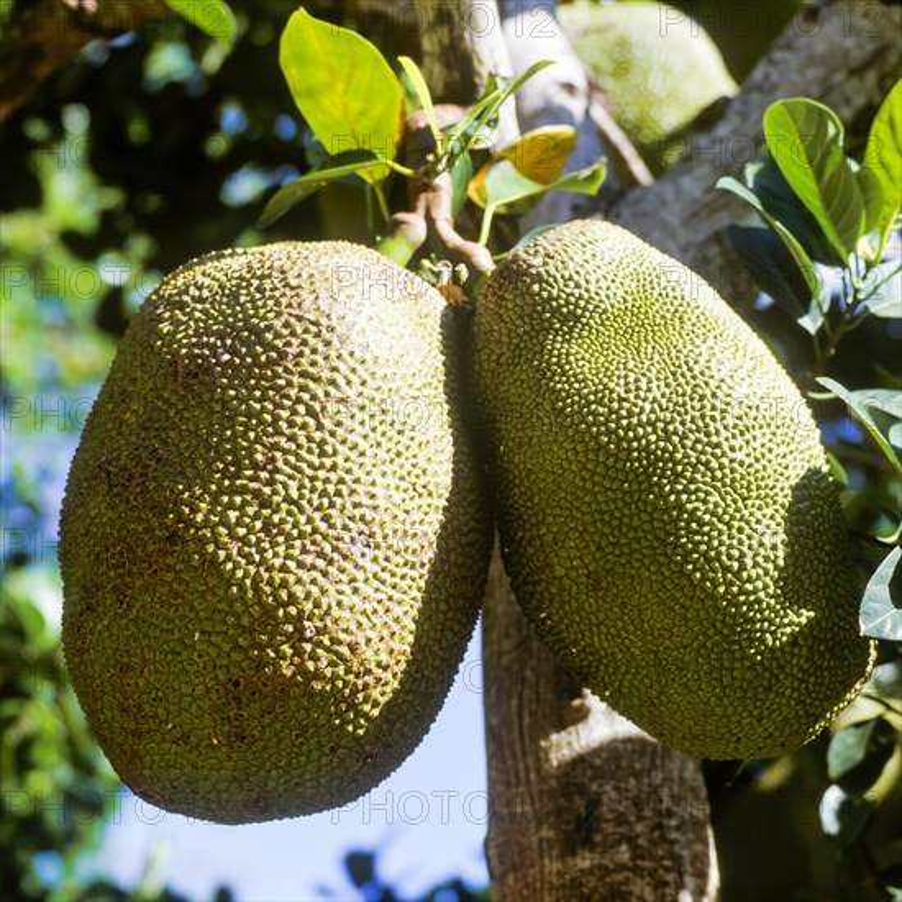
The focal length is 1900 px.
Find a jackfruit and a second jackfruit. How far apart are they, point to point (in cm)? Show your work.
Jackfruit: at (271, 533), depth ≈ 106.4 cm
Second jackfruit: at (666, 497), depth ≈ 109.6 cm
Offset across the image ≈ 22.6 cm
Depth offset = 109.6 − 106.4 = 3.2 cm
Straight-line distance = √(offset across the image² + depth offset²) = √(22.6² + 3.2²) = 22.8 cm
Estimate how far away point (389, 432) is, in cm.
111.3
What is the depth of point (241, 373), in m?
1.11
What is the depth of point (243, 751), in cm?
105.5
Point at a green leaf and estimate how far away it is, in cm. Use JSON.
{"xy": [343, 89], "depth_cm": 126.3}
